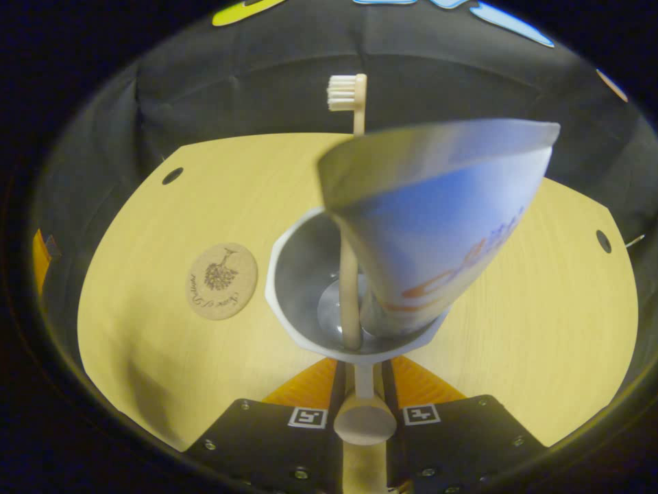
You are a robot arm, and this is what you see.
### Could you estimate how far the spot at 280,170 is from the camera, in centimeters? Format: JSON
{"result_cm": 31.6}

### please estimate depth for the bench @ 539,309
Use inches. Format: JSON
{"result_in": 5.7}

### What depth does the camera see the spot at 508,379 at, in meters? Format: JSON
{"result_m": 0.114}

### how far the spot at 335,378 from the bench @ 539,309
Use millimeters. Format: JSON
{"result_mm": 223}

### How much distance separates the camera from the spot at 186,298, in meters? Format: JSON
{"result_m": 0.209}

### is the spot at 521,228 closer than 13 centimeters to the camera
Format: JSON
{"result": false}

